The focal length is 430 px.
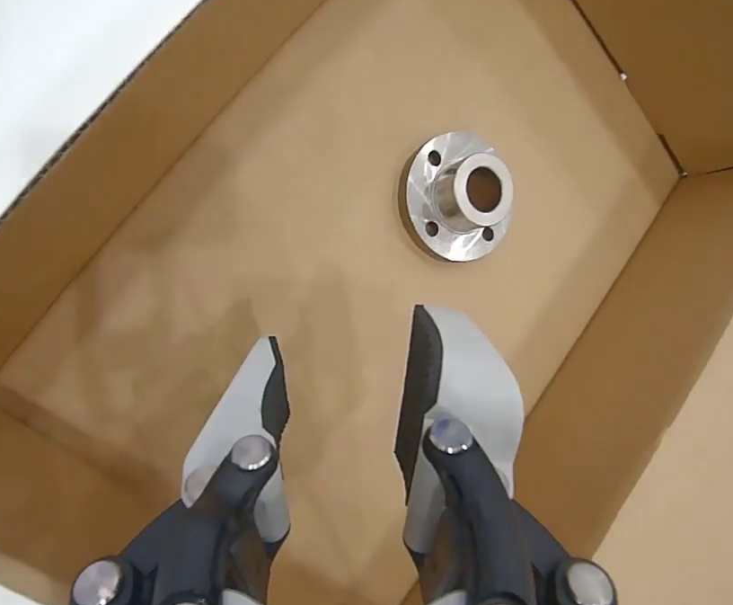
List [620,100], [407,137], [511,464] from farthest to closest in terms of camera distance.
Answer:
[620,100], [407,137], [511,464]

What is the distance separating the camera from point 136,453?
0.163m

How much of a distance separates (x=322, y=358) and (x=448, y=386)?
0.100m

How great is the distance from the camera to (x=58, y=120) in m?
0.142

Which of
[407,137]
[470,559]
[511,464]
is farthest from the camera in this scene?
[407,137]

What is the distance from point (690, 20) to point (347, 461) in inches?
9.61

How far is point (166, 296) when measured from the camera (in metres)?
0.164

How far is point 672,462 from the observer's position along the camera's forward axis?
0.551ft

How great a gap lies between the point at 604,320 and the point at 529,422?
0.066 metres

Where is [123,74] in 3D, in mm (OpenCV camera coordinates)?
(-85, -78, 148)

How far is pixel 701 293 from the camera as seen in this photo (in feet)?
0.644

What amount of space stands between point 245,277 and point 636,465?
17.2cm

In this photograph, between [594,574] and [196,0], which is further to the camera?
[196,0]

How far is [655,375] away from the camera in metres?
0.187

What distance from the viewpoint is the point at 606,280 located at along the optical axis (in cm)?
23.4

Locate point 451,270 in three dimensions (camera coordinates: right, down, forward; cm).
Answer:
(3.7, -1.4, 20.3)

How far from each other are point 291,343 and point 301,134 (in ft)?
0.280

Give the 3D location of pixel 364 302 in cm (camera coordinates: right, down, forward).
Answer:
(-0.3, 0.1, 19.0)

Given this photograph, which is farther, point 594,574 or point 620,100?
point 620,100

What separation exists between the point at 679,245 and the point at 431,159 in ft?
0.457

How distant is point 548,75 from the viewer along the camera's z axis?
0.214 metres

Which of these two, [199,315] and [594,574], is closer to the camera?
[594,574]

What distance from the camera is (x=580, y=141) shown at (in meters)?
0.223
